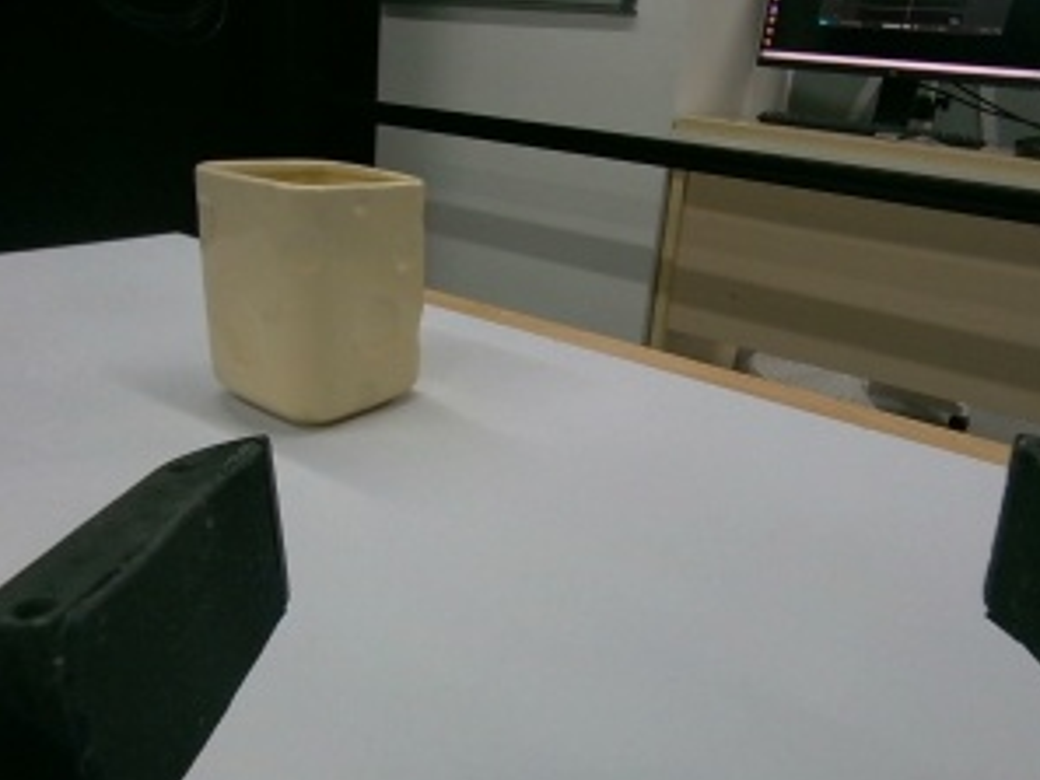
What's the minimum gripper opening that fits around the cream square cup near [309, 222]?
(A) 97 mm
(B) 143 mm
A
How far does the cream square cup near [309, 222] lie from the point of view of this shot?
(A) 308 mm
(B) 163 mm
A
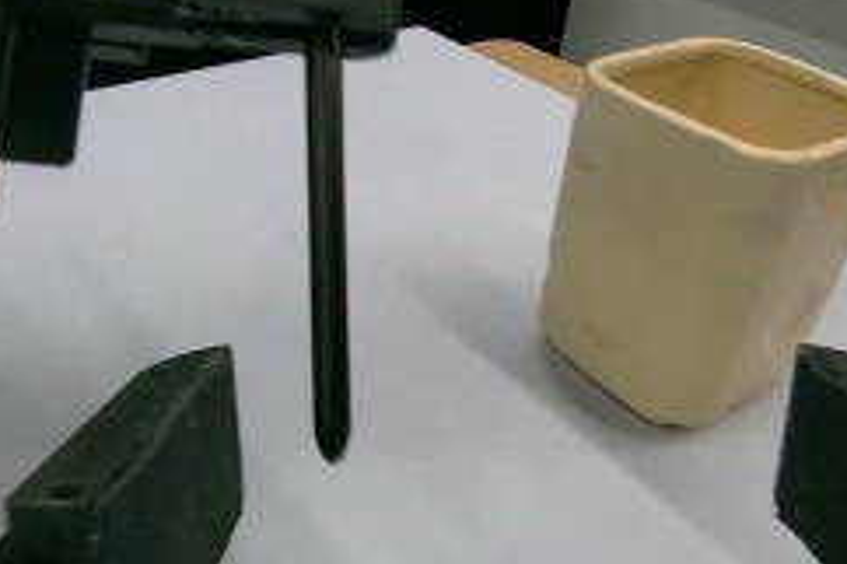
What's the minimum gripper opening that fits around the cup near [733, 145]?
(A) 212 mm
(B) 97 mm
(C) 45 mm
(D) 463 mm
B
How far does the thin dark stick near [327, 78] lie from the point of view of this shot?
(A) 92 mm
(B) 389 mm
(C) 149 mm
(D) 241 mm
C
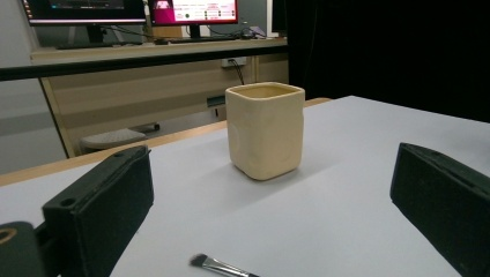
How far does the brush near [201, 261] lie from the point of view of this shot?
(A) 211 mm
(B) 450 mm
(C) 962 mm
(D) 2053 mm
A
